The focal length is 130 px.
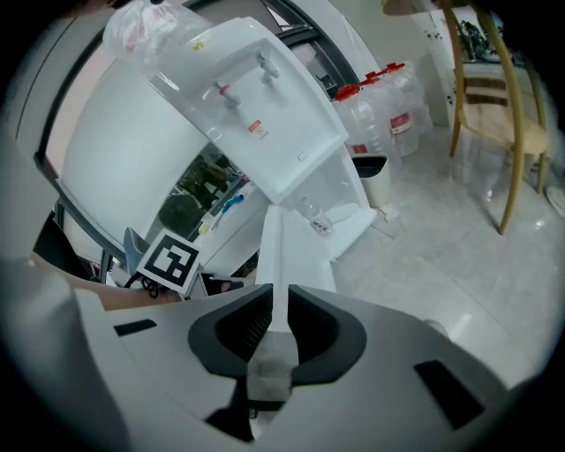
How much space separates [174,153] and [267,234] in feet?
3.188

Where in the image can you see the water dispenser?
[256, 97]

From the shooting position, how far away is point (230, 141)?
0.249 m

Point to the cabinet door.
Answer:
[285, 243]

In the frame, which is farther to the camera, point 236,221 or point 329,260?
point 236,221

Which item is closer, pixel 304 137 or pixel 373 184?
pixel 304 137

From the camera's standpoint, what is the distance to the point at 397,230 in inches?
17.15

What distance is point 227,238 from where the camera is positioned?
72.3 centimetres

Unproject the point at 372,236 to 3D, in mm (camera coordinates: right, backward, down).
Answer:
(392, -498, 63)

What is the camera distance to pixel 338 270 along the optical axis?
511 millimetres

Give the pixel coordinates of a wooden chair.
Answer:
[495, 116]

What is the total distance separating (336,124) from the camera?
0.299 m

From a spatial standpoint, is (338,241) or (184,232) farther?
(184,232)

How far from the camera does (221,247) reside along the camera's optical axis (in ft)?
2.410

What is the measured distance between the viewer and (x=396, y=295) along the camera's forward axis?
322 millimetres

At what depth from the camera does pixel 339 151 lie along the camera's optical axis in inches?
14.70

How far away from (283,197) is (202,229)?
2.098ft

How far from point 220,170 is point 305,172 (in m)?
1.080

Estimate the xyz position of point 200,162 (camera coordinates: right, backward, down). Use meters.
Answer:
(-0.684, -0.991, -0.502)

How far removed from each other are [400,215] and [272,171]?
55.8 centimetres
